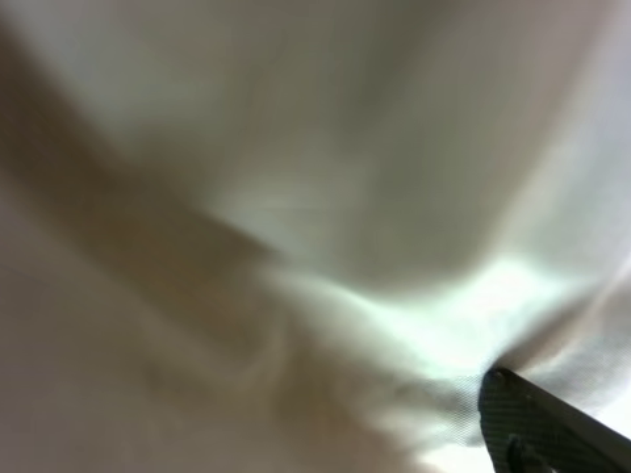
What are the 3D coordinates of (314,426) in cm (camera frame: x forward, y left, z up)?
(10.5, 0.0, -4.7)

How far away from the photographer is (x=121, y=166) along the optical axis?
0.068 metres

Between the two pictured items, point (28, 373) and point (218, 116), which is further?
point (28, 373)

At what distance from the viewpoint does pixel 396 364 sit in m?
0.096

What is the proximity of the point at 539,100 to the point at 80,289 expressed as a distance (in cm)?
8.7

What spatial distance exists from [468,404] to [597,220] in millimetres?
52

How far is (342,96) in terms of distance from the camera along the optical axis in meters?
0.066

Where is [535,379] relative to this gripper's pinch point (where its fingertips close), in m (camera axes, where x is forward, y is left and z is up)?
(0.006, -0.054, 0.001)

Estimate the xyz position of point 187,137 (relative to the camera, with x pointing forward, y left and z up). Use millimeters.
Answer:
(66, 20, 16)

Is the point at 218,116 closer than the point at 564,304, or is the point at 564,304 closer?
the point at 218,116

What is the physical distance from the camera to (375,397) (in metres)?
0.101

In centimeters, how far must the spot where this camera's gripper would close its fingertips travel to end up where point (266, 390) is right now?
0.9

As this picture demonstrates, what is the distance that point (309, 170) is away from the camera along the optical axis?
7.1 centimetres

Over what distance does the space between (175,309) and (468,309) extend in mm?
60

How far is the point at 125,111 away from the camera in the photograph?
0.063 metres

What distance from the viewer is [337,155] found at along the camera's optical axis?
0.230ft

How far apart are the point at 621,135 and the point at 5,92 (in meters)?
0.099

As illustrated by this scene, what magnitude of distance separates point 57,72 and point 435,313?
7.9 cm

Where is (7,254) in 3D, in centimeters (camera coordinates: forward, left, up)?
(7.3, 5.4, -0.3)

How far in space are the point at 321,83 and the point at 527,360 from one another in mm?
78

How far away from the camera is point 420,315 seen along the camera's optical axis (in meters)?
0.089

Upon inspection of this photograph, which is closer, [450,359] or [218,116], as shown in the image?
[218,116]

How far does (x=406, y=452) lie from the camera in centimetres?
11.4

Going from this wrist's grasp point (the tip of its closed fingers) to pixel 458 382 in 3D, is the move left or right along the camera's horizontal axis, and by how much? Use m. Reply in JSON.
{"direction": "right", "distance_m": 0.036}
